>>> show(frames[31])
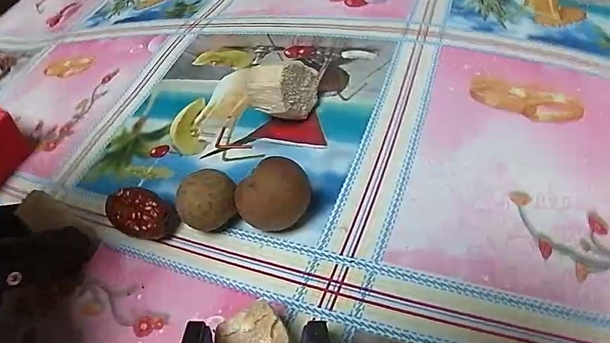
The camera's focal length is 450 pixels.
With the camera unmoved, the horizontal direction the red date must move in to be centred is right.
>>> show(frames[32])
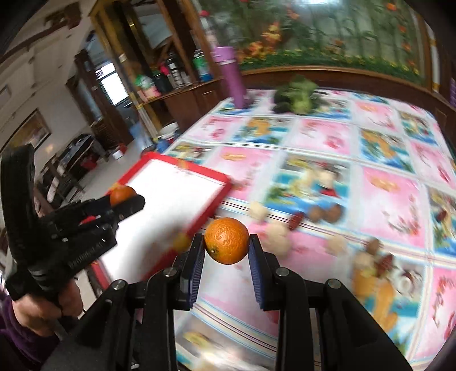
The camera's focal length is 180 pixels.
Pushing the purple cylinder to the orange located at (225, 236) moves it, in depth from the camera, closer
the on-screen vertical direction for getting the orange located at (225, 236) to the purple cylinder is up
